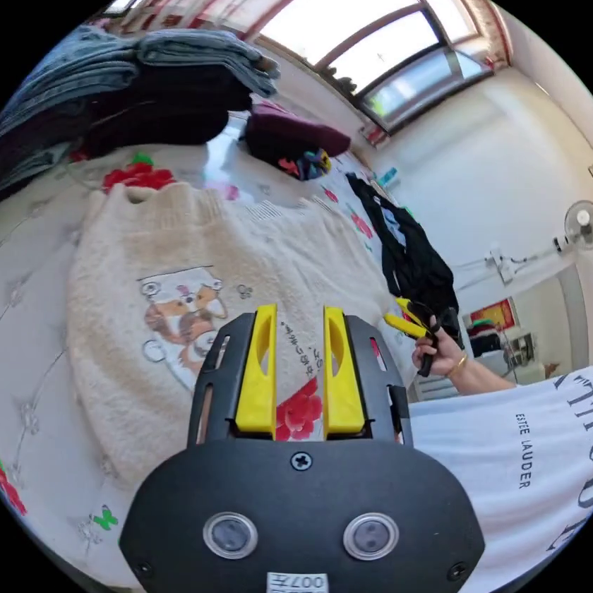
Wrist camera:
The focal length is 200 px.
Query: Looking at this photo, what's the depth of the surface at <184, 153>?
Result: 36.3 cm.
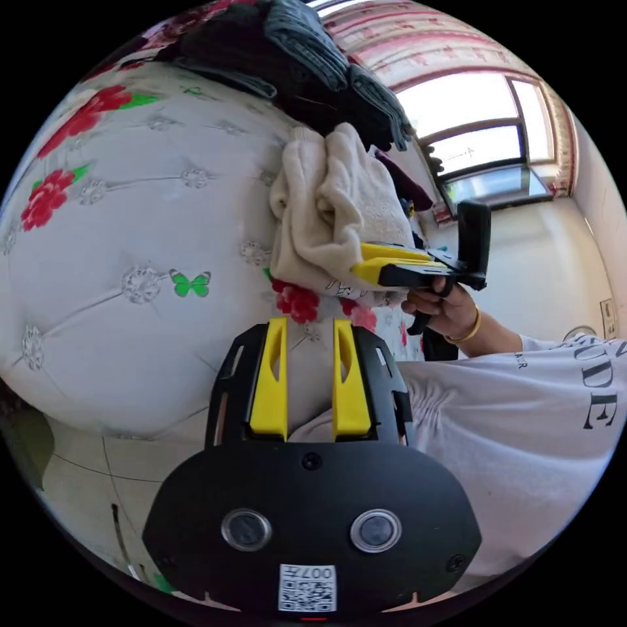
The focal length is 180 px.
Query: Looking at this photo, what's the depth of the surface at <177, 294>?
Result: 13.6 cm.
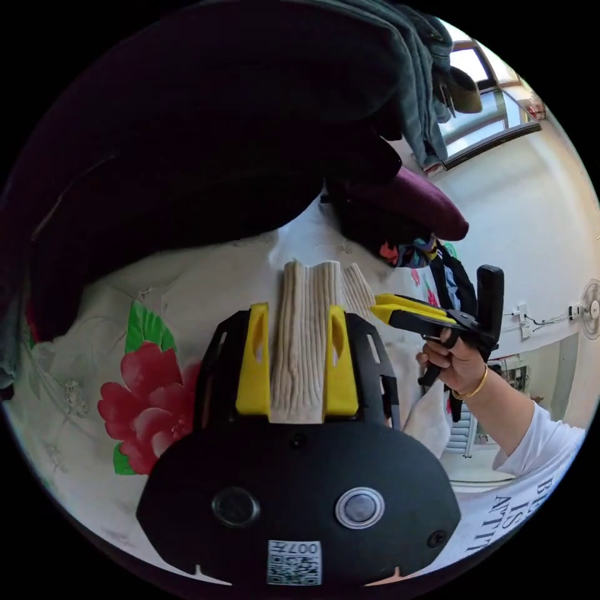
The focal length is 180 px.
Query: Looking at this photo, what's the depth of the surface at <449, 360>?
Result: 19.5 cm.
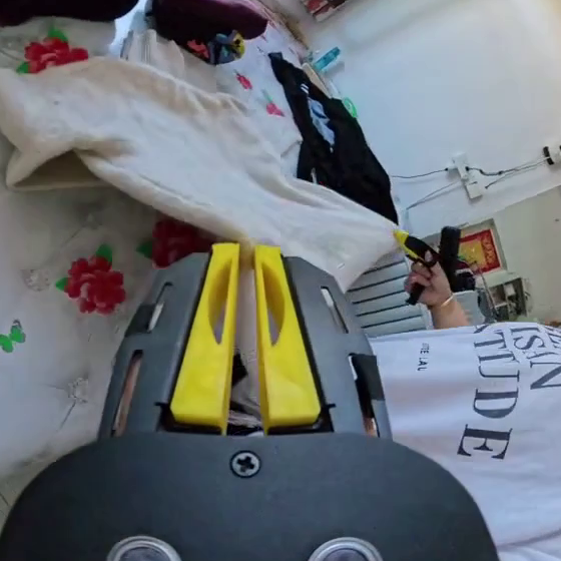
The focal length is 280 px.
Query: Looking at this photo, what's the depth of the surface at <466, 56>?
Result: 134.6 cm.
